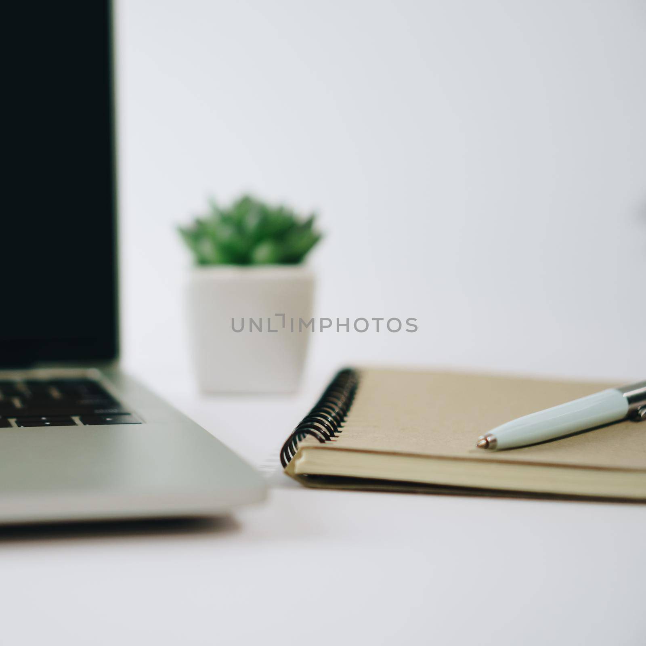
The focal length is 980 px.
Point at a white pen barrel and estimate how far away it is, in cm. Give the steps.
Position in the image: (562, 419)
Endpoints: (496, 439), (626, 401)
Apparent size = √((626 − 496)² + (439 − 401)²) = 135 px
Physical size ≈ 4.7 cm
Distance from the camera = focal length × physical size / apparent size = 980 × 4.7 / 135 = 34.1 cm
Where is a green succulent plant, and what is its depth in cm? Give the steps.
Position in the image: (250, 234)
Endpoints: (180, 234), (319, 234)
Apparent size = 319 − 180 = 139 px
Physical size ≈ 7.2 cm
Distance from the camera = focal length × physical size / apparent size = 980 × 7.2 / 139 = 50.8 cm
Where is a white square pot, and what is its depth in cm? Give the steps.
Position in the image: (250, 327)
Endpoints: (232, 391), (265, 266)
Apparent size = √((265 − 232)² + (391 − 266)²) = 129 px
Physical size ≈ 6.6 cm
Distance from the camera = focal length × physical size / apparent size = 980 × 6.6 / 129 = 50.1 cm
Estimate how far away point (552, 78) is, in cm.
72.1
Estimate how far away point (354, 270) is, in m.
0.720
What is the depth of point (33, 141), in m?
0.506
